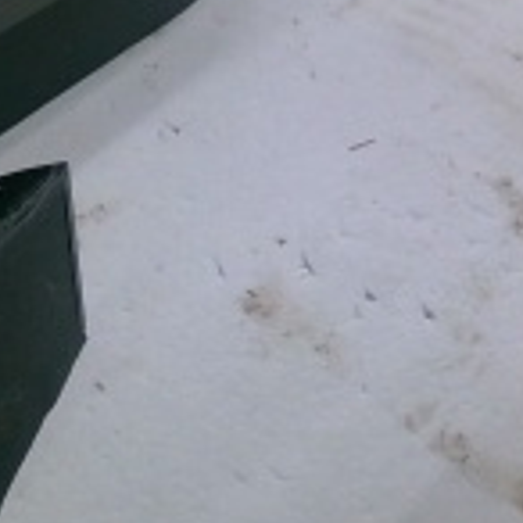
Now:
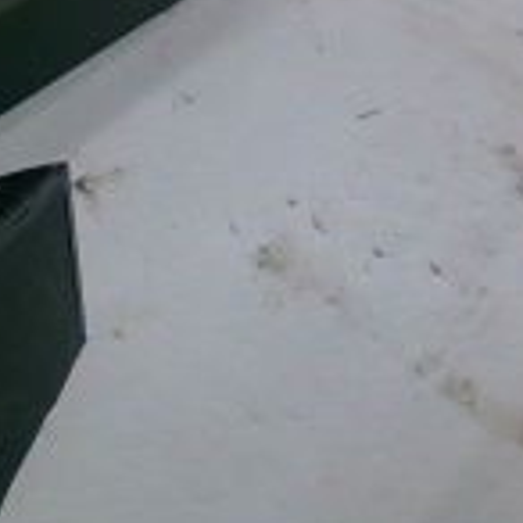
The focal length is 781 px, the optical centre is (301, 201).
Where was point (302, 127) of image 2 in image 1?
[293, 159]
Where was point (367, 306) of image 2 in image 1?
[357, 354]
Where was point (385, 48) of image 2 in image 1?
[379, 73]
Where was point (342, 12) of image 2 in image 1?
[335, 34]
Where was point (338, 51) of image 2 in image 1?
[331, 77]
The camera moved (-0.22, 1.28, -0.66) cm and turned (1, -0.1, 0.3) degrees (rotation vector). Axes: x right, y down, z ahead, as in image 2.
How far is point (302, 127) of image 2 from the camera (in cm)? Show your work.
Match in image 1: (293, 159)
Lens distortion: small
Corrected for the turn = (293, 159) rotated by (-1, 0.1, -0.3) degrees = (294, 173)
Shift in y = 173 - 127 = 46 px
Pixels from centre = 173 - 201 = -28 px
Depth = (focal length · move down - pixels from centre · move ahead) / shift = (781 · 1.28 - (-28) · (-0.66)) / 46 = (999.68 - 18.48) / 46 = 981.2 / 46 = 21.3 cm
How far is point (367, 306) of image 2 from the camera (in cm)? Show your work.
Match in image 1: (357, 354)
Lens distortion: small
Corrected for the turn = (357, 354) rotated by (-1, 0.1, -0.3) degrees = (359, 368)
Shift in y = 368 - 306 = 62 px
Pixels from centre = 368 - 201 = 167 px
Depth = (focal length · move down - pixels from centre · move ahead) / shift = (781 · 1.28 - 167 · (-0.66)) / 62 = (999.68 - (-110.22)) / 62 = 1109.9 / 62 = 17.9 cm
